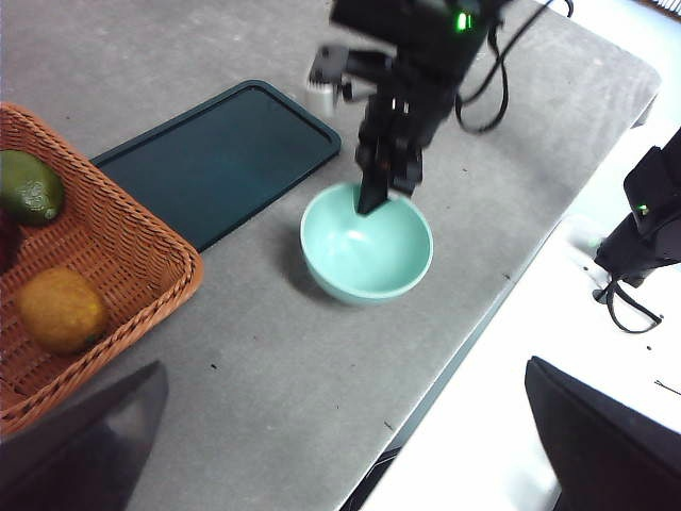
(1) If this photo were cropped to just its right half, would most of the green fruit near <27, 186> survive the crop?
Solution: no
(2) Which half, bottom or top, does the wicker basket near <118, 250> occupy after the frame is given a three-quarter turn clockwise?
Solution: bottom
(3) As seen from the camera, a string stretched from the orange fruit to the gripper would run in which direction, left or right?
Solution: right
